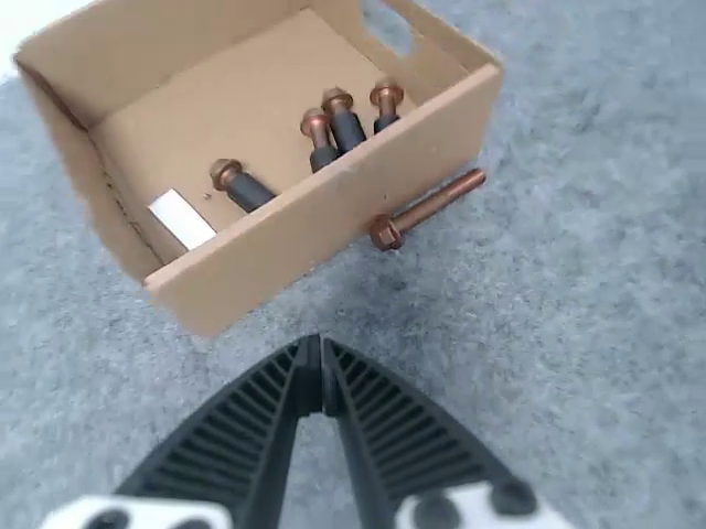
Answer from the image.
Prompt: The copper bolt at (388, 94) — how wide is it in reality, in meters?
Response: Around 0.02m.

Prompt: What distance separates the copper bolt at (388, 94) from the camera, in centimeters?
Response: Around 30cm.

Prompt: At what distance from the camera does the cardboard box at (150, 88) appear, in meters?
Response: Around 0.34m.

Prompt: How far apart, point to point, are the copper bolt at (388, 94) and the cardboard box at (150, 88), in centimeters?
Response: Around 16cm.

